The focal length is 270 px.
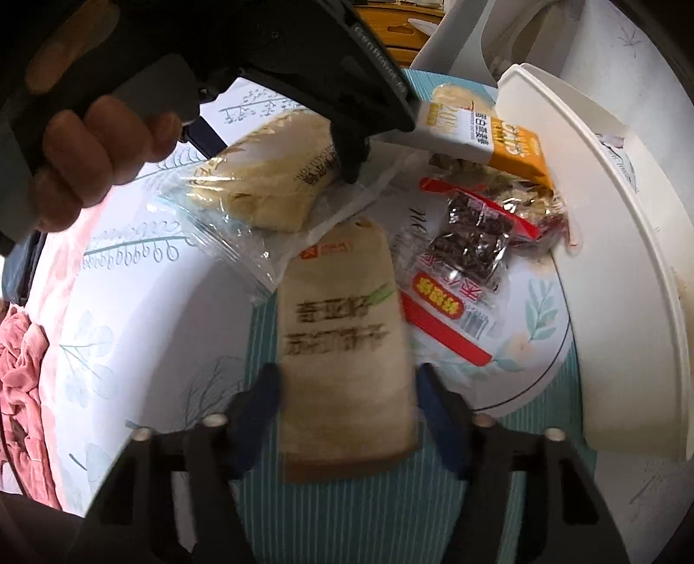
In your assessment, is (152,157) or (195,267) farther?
(195,267)

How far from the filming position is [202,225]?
161 mm

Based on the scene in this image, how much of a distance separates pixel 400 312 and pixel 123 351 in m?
0.18

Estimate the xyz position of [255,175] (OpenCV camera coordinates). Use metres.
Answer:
(-0.053, -0.072, 0.135)

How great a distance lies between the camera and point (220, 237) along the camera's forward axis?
0.513 feet

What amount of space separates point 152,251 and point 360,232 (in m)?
0.15

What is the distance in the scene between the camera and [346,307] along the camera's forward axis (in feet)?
0.41

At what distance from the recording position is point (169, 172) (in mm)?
187

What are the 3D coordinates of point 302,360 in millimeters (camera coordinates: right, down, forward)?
(-21, 28, 117)

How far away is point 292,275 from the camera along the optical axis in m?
0.13

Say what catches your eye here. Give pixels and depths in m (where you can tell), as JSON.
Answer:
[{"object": "beige cracker pack", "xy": [342, 368], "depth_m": 0.115}, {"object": "white plastic bin", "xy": [608, 242]}]

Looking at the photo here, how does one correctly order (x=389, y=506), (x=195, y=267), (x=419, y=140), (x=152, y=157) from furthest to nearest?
(x=195, y=267) > (x=419, y=140) > (x=389, y=506) > (x=152, y=157)

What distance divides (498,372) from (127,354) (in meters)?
0.23

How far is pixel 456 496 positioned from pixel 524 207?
17.1cm

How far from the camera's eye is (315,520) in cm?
9.9

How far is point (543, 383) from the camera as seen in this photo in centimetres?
12.1

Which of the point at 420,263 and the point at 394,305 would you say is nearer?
the point at 394,305

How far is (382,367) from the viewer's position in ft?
0.37
